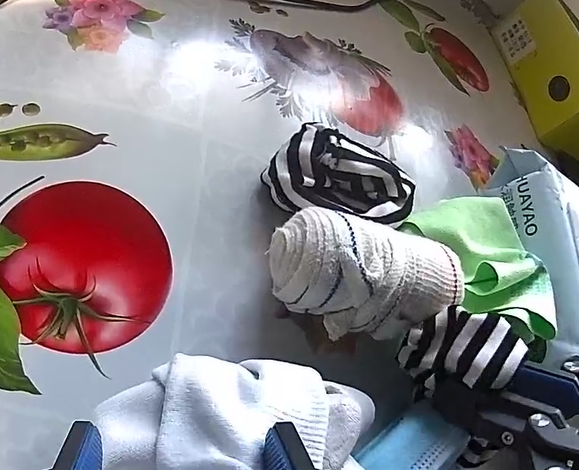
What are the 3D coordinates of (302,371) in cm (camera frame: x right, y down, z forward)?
(0.5, 4.4, 14.4)

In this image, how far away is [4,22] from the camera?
17.6 cm

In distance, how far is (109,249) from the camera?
0.16 meters

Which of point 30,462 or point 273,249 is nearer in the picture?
point 30,462

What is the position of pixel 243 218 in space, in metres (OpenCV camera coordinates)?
(-0.019, -0.007, 0.193)

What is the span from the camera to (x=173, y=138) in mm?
193

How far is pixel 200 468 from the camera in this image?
4.29 inches

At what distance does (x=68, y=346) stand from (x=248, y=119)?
133 millimetres

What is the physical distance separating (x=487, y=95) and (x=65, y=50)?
32.7 cm

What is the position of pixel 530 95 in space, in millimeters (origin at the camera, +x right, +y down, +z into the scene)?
(242, -143, 393)

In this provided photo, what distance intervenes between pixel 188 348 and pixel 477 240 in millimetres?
150

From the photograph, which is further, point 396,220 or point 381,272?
point 396,220

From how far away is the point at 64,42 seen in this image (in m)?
0.19

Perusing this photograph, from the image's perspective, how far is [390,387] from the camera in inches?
7.81

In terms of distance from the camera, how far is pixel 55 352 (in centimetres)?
13.8

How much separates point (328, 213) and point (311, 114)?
91 mm

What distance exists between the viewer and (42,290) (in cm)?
14.4

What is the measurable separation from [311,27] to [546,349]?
8.94 inches

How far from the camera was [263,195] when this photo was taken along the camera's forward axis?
0.666 feet

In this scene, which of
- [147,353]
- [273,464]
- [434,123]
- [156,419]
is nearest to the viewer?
[273,464]

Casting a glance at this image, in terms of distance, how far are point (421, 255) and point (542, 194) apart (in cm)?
12.2

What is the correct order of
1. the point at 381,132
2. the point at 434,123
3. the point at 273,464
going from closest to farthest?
the point at 273,464
the point at 381,132
the point at 434,123

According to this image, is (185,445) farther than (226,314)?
No
